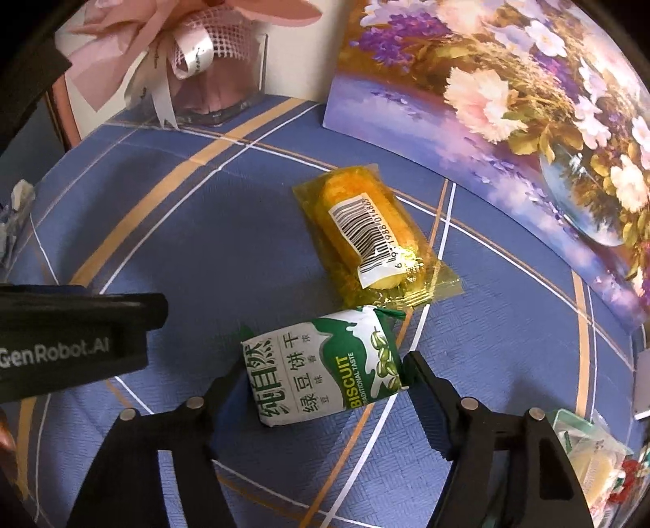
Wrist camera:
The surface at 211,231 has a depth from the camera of 15.8 cm.
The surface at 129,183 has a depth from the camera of 17.7 cm.
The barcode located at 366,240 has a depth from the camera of 12.1 cm.
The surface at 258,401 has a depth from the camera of 9.2 cm.
